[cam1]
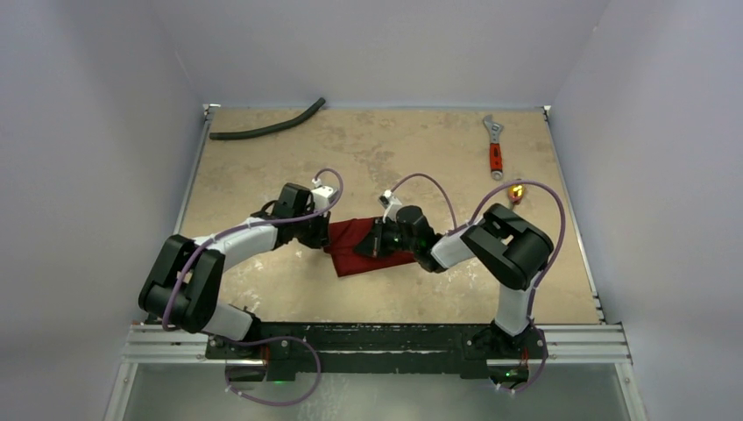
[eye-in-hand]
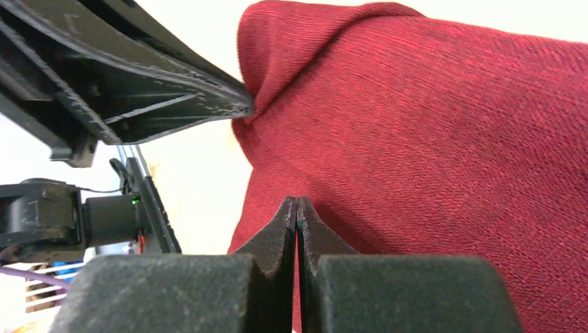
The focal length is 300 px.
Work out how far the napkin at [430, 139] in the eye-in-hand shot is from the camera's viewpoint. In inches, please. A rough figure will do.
Approximately 4 inches.
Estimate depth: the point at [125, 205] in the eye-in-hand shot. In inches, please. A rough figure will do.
The depth is 15 inches.
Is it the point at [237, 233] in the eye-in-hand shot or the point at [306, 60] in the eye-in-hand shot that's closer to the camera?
The closer one is the point at [306, 60] in the eye-in-hand shot.
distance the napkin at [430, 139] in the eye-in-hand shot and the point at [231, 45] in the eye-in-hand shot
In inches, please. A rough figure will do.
My estimate is 7 inches.
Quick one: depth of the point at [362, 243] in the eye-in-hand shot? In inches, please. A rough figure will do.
Depth: 5 inches.
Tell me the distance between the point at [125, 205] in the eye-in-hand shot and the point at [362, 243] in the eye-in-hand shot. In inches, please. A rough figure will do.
I'd say 14 inches.
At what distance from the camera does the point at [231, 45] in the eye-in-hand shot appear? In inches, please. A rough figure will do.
It's 9 inches away.
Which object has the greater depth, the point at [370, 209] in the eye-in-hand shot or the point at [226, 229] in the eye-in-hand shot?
The point at [226, 229] in the eye-in-hand shot is deeper.
